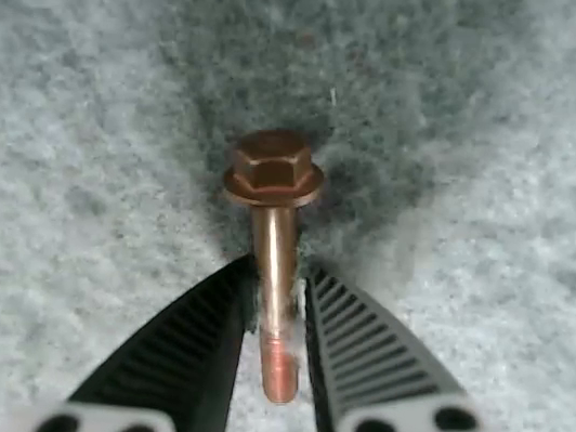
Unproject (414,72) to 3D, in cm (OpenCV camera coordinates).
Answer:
(2.5, -2.9, 9.8)

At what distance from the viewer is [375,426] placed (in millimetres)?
77

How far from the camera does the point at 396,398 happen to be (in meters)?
0.085

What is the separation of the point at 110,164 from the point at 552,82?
96 mm

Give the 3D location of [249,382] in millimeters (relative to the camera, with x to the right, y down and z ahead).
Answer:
(-11, 47, 141)

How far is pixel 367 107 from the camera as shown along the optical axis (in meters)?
0.102

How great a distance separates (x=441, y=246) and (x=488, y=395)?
0.049m

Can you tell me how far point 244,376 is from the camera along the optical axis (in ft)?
0.459

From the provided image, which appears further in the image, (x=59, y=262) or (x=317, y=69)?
(x=59, y=262)

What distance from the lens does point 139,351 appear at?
9.5 cm

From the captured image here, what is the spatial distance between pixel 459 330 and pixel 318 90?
0.071 meters

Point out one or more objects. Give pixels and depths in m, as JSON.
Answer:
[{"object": "bolt", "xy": [274, 210], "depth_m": 0.104}]

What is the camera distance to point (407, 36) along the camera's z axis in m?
0.095

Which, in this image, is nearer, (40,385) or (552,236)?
(552,236)

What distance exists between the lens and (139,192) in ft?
0.382

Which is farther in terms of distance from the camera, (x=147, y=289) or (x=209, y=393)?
(x=147, y=289)

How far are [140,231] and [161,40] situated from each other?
0.047m

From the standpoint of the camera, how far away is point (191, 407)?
86mm
